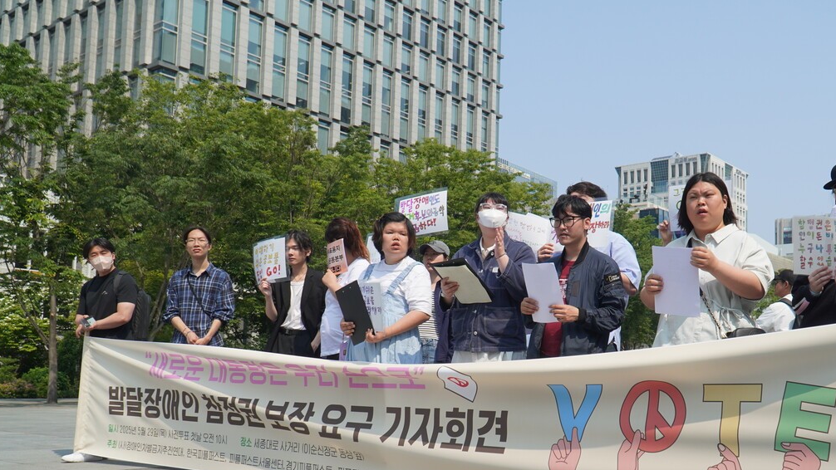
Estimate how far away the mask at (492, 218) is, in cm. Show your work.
Edge pixels: (477, 217), (507, 217)
Physical span ≈ 15.9 cm
Apparent span = 507 - 477 = 30 px
Focal length ≈ 800 px
Distance from the camera = focal length × physical span / apparent span = 800 × 15.9 / 30 = 424.0 cm
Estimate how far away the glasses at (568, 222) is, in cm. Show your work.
Edge pixels: (552, 223), (582, 218)
Physical span ≈ 14.8 cm
Apparent span = √((582 - 552)² + (223 - 218)²) = 30 px
Distance from the camera = focal length × physical span / apparent span = 800 × 14.8 / 30 = 394.7 cm
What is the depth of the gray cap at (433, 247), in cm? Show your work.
Edge pixels: (418, 247), (449, 250)
Physical span ≈ 22.6 cm
Apparent span = √((449 - 418)² + (250 - 247)²) = 31 px
Distance from the camera = focal length × physical span / apparent span = 800 × 22.6 / 31 = 583.2 cm
